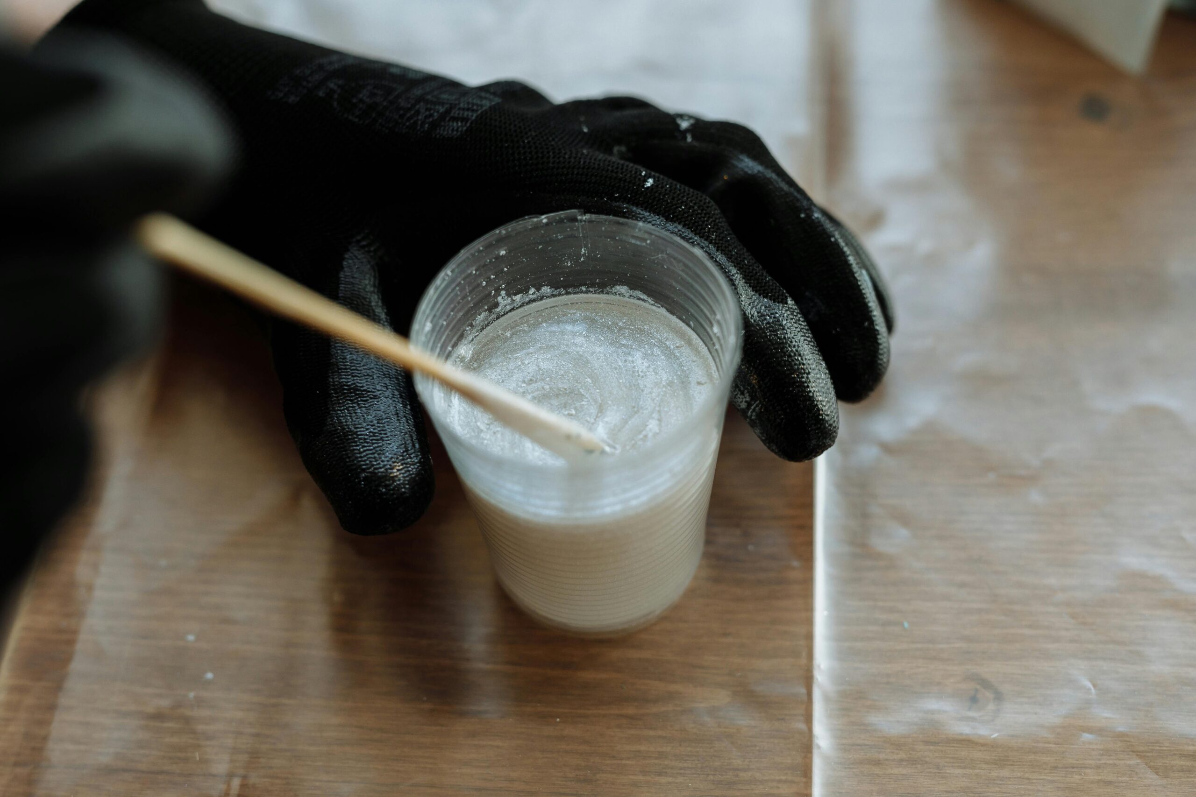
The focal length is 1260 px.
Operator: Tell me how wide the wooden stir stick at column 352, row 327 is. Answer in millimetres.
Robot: 5 mm
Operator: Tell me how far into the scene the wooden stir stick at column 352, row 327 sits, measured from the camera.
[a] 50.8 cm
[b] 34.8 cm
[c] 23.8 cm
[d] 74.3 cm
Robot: [c] 23.8 cm
